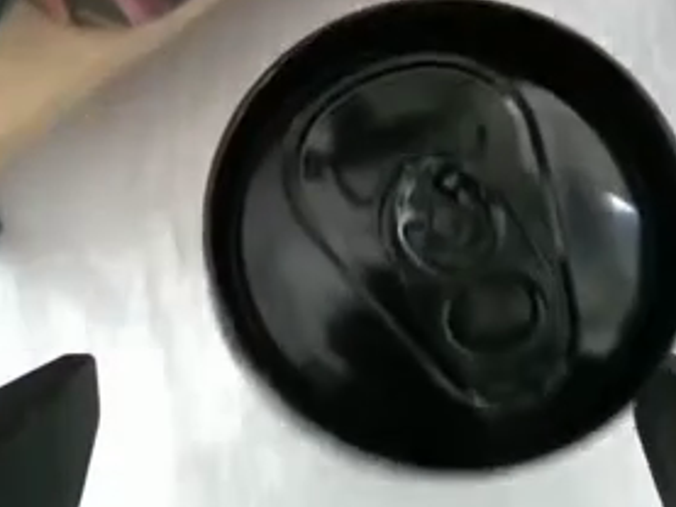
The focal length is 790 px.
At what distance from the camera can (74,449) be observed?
0.314 ft

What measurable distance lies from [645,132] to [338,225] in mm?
39

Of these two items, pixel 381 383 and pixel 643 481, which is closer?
pixel 381 383

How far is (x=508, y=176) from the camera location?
0.10 metres

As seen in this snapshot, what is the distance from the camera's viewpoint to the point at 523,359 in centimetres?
9.5

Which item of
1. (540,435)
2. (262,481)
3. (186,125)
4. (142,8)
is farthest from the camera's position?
(186,125)

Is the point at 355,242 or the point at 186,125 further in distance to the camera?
the point at 186,125

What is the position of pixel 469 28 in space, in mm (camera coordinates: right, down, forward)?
(16, -27, 96)

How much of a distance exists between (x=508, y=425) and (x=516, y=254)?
20mm

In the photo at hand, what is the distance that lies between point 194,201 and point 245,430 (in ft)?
0.24

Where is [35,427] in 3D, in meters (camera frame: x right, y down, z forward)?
(-0.033, 0.019, 0.084)

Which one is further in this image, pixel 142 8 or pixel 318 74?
pixel 142 8

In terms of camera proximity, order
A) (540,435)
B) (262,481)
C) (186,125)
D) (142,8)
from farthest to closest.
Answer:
(186,125) → (262,481) → (142,8) → (540,435)

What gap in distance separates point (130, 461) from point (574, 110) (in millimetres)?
180

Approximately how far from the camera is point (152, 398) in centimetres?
23.7

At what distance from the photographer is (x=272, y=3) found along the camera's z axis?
265mm

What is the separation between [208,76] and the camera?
0.26m

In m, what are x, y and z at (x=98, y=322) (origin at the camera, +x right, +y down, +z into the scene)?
(-0.075, 0.022, 0.241)

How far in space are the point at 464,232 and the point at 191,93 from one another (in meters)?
0.18

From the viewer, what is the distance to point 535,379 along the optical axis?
9.5cm

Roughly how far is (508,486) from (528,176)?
0.524 ft

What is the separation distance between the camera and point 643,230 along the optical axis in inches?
3.87

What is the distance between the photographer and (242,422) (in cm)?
23.6
